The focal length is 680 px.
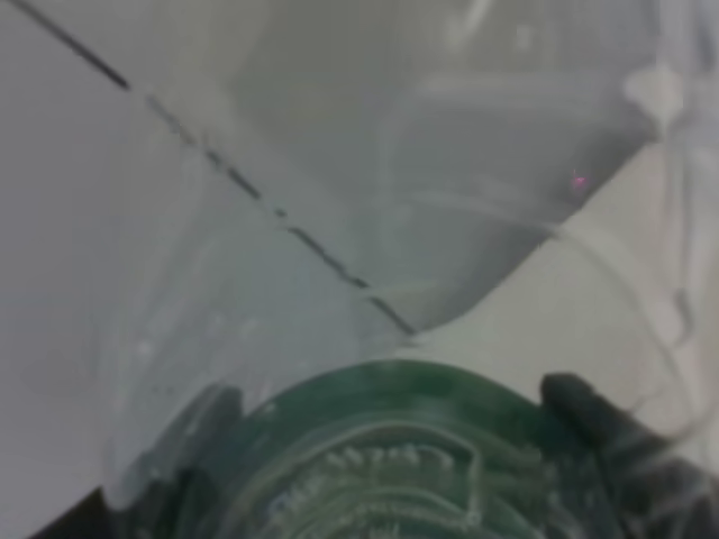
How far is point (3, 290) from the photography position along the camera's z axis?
0.327 m

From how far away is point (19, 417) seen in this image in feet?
1.170

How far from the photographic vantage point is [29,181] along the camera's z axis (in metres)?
0.308

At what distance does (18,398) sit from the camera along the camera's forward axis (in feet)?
1.154

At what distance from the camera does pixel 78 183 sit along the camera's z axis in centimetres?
31.4
